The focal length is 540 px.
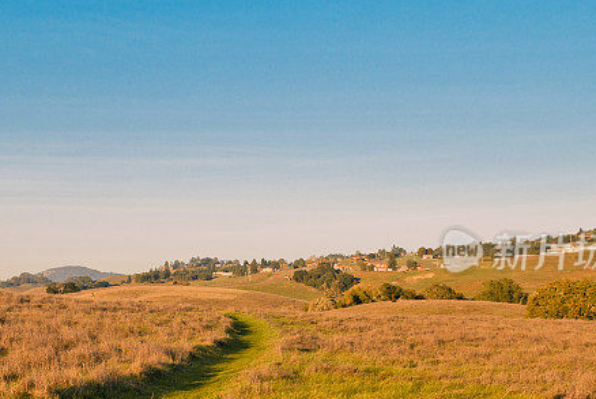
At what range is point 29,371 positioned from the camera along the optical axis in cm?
1238

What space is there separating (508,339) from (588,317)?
4505cm

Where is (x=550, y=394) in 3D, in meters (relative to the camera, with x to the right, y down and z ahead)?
(6.15, 4.92, 14.45)

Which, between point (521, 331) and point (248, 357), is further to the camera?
point (521, 331)

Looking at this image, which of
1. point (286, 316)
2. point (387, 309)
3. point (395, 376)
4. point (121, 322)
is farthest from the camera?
point (387, 309)

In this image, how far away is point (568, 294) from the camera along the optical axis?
73494mm

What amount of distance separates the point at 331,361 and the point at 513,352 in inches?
387

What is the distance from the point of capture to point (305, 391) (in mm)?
13325

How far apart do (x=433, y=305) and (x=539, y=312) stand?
47.3 ft

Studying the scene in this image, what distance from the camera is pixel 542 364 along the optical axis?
69.2ft

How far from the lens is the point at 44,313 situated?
2614 cm

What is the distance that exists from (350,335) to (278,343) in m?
6.71

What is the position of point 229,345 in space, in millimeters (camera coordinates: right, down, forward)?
(-3360, 7135, 25701)

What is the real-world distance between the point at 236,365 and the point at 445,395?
7.57 meters

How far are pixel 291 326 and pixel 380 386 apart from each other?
23429mm

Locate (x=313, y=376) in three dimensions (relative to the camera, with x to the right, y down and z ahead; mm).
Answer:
(421, 5261, 15922)

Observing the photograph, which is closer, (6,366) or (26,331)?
(6,366)

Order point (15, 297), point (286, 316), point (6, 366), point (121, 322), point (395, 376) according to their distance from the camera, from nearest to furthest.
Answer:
1. point (6, 366)
2. point (395, 376)
3. point (121, 322)
4. point (15, 297)
5. point (286, 316)

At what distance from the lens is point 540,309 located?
71689 mm

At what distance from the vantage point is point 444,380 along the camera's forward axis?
54.1ft

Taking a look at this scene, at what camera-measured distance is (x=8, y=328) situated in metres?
18.4

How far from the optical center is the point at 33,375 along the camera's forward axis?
11519mm

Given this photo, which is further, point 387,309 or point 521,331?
point 387,309
